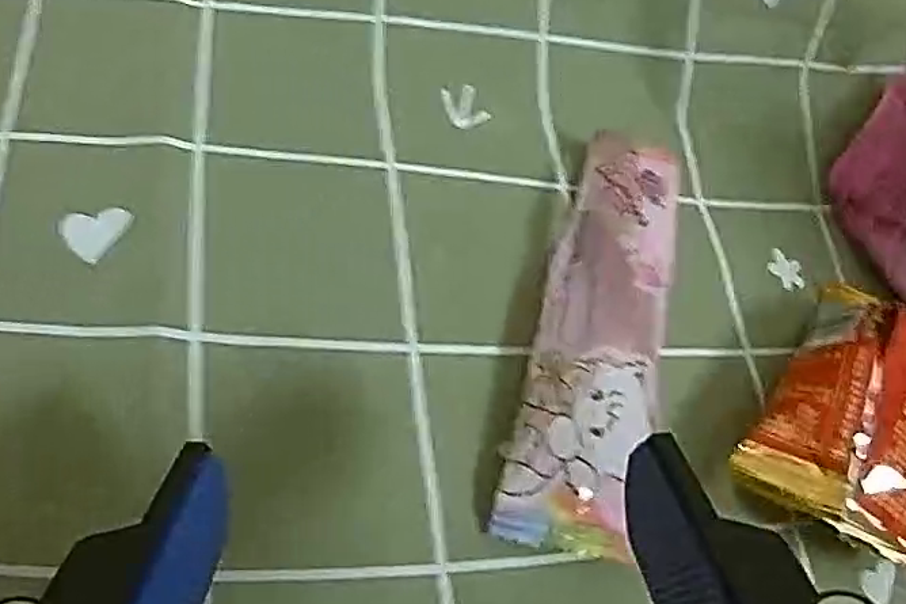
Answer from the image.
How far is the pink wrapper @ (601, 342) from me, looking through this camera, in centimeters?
19.7 cm

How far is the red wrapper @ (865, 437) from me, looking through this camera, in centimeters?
18.4 cm

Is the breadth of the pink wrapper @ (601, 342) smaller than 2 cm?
no

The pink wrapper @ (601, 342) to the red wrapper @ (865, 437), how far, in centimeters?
7.3 cm

